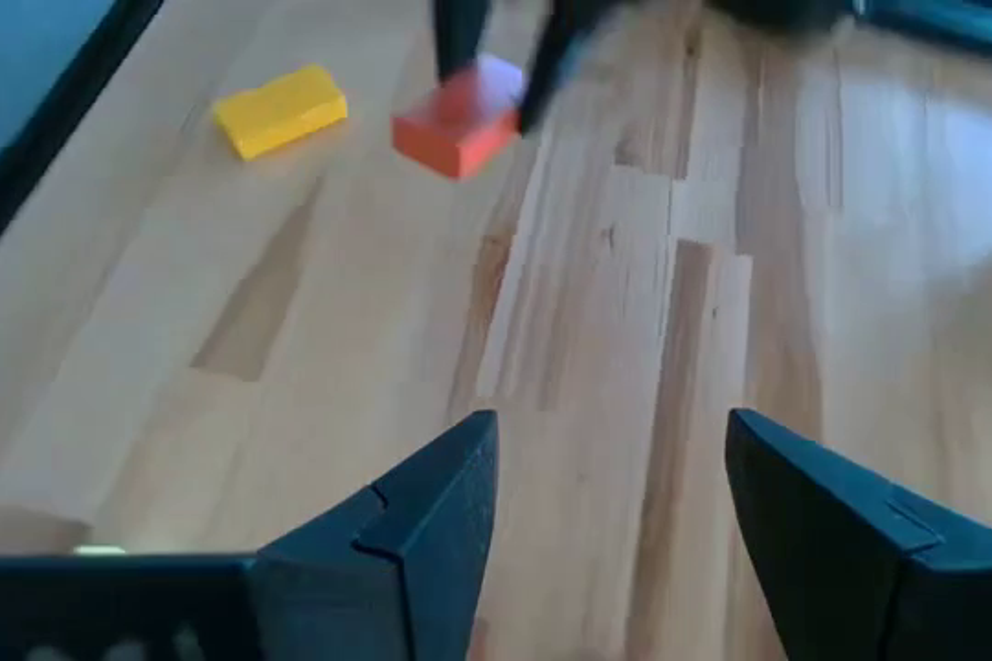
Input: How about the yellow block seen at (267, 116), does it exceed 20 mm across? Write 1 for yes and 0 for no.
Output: 1
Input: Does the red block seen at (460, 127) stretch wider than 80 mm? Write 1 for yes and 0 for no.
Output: 0
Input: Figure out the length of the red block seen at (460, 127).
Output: It measures roughly 53 mm.
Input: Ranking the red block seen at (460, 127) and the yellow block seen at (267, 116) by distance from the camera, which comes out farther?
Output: I'd go with the yellow block.
